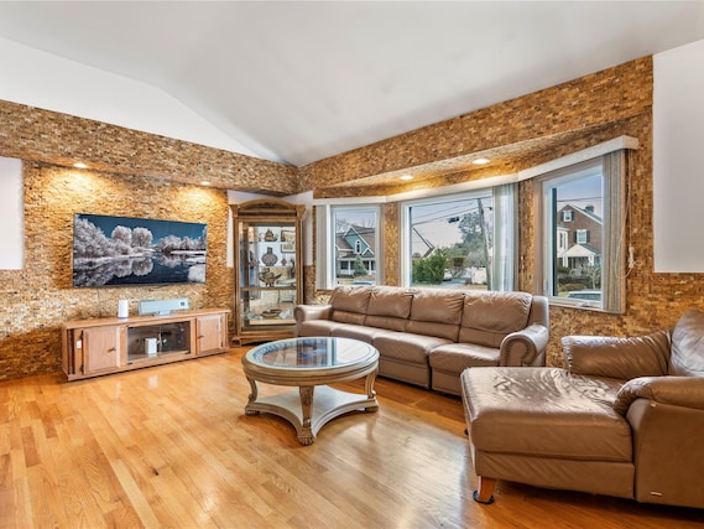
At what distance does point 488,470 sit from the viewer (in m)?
1.67

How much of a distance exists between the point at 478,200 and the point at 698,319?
245cm

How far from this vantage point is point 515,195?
3.66 metres

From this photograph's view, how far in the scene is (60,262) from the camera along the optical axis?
3.98 meters

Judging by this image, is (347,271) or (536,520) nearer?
(536,520)

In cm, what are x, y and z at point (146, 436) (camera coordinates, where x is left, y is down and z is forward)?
(139, 117, 242)

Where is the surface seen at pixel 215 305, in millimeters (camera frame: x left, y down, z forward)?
(1966, 593, 5120)

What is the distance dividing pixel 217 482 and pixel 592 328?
302 cm

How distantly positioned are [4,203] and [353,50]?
12.4ft

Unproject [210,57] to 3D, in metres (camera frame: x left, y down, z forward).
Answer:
(1.45, -2.13, 3.64)

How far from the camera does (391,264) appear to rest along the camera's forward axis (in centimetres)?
489

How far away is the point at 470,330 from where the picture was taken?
331 centimetres

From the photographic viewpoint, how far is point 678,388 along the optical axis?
1.43m

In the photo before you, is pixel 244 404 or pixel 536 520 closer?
pixel 536 520

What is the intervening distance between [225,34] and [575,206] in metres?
3.66

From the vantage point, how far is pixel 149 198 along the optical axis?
4557mm

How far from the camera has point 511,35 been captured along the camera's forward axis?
99.1 inches

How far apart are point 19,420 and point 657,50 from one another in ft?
17.6

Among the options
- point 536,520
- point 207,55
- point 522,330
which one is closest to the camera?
point 536,520

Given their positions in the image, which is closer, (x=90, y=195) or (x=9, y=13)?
(x=9, y=13)

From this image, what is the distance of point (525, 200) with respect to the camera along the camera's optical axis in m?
3.61

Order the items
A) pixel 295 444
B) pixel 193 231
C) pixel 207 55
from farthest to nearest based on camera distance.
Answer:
pixel 193 231
pixel 207 55
pixel 295 444

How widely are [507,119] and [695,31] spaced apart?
4.14 feet
